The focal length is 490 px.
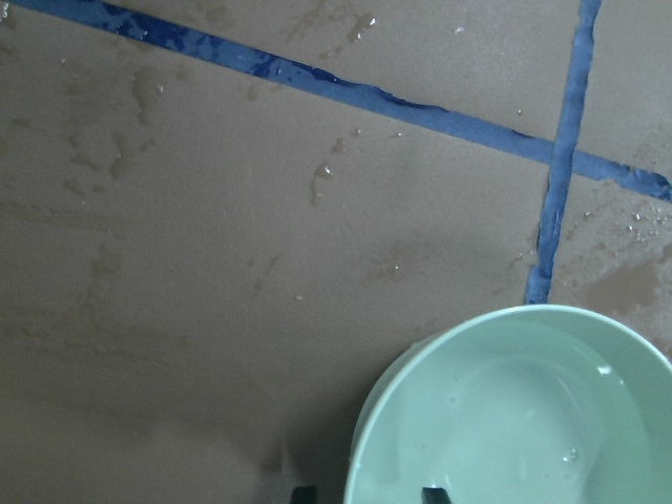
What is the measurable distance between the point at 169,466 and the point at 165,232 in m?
0.08

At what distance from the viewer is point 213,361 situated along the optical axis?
6.75 inches

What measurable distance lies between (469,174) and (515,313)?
0.224 feet

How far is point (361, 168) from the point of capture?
18.4cm

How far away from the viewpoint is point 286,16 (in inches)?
7.14

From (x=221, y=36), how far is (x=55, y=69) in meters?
0.06

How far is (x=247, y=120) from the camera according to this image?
0.581ft

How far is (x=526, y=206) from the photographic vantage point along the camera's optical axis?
0.20 meters

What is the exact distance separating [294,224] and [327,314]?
0.115 ft

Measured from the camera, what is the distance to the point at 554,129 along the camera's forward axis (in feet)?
0.65

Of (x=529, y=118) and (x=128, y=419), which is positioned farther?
(x=529, y=118)

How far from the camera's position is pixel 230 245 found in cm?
17.4

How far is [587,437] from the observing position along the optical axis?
18.4 cm

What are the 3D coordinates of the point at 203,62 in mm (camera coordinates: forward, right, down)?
(175, -48, -69)

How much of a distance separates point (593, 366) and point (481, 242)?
2.33 inches

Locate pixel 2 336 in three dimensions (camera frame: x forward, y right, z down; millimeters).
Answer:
(160, -110, 27)

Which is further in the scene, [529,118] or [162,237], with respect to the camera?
[529,118]

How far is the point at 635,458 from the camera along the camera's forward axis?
0.574 feet

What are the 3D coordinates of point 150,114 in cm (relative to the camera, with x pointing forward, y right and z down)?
(17.1, -6.5, -4.9)

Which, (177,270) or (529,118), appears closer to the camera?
(177,270)

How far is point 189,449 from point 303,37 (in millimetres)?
154
